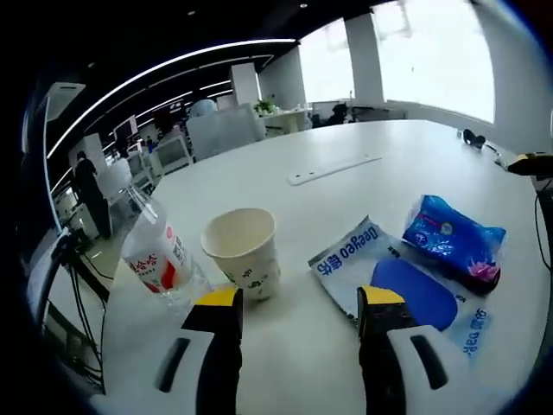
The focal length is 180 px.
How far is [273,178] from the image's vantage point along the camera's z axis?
17.40 inches

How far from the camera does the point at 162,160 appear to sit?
1771mm

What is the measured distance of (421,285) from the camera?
5.76 inches

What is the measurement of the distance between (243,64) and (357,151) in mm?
5863

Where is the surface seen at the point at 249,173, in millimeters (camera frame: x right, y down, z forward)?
(-128, -113, 503)

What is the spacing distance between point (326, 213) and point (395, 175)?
8.60 inches

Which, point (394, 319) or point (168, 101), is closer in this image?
point (394, 319)

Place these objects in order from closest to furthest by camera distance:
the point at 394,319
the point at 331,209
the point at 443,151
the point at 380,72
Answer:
the point at 394,319 < the point at 331,209 < the point at 443,151 < the point at 380,72

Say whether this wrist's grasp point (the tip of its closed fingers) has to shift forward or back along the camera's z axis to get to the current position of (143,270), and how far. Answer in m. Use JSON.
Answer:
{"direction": "back", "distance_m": 0.019}

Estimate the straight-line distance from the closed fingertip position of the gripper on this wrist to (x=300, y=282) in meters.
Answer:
0.076

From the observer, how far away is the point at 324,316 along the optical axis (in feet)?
0.512

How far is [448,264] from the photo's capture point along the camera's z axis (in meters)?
0.140

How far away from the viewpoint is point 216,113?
3.110 feet

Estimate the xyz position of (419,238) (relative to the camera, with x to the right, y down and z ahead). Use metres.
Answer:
(0.146, 0.029, 0.177)

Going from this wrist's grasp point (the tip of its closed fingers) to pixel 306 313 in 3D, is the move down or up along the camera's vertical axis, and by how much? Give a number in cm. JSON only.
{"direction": "down", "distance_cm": 4.9}

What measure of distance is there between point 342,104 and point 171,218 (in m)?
2.587

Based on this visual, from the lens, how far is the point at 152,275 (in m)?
0.111

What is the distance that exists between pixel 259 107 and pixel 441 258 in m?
3.619

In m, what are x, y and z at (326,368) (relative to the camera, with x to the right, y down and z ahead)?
(0.027, 0.132, 0.112)

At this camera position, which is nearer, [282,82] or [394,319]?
[394,319]

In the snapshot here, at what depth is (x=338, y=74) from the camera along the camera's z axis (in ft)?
8.930

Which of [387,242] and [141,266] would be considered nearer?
[141,266]

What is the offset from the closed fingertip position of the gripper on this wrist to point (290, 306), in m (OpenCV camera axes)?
(-0.001, 0.046, 0.047)

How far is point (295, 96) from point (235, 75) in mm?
2068

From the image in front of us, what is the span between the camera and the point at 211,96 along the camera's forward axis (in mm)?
4480

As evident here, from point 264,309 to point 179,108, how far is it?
3.392 metres

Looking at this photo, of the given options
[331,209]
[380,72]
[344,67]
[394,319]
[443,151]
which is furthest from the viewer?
[344,67]
